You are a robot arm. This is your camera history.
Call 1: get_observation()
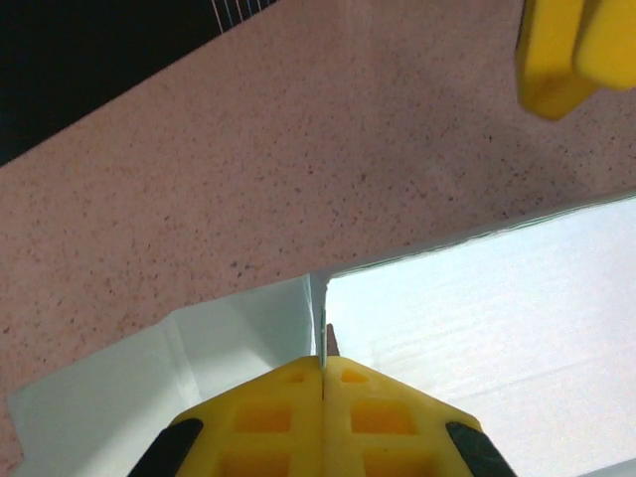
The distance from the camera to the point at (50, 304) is 23 cm.
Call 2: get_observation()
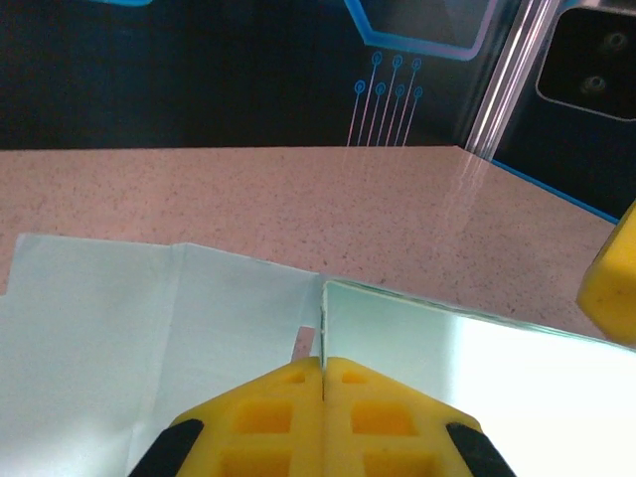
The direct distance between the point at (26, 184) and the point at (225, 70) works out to 23 cm.
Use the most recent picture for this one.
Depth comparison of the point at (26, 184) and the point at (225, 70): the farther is the point at (225, 70).
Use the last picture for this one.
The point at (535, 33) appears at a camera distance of 59 cm.
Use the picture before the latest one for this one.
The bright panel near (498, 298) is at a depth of 15 cm.
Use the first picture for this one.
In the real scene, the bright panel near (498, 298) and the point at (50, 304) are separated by 24 cm, point to point.
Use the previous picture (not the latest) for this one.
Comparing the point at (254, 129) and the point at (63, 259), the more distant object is the point at (254, 129).
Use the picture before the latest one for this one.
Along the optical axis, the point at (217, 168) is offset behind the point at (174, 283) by 7 cm.
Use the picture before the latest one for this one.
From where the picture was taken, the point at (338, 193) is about 27 cm away.
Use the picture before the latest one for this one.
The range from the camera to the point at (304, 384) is 8 cm.
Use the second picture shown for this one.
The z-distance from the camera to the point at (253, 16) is 42 cm.
